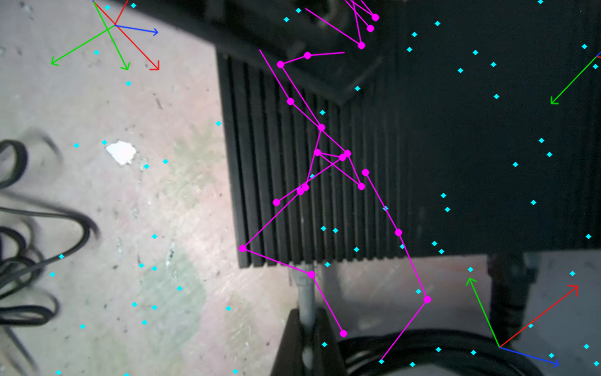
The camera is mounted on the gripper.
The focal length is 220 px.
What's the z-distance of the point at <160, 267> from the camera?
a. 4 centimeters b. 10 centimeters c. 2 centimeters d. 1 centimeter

b

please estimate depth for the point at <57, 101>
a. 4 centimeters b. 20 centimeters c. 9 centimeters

c

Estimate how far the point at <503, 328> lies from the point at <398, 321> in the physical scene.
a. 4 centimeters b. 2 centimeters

a

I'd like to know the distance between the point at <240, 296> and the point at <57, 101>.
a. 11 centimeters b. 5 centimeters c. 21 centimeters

a

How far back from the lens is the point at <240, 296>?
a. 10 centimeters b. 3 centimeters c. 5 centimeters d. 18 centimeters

a

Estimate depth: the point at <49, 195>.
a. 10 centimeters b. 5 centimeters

a

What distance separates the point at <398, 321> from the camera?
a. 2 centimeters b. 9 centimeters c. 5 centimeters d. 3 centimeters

b

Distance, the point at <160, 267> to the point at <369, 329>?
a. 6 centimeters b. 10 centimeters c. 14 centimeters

b

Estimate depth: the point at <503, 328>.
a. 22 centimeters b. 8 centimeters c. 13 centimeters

b

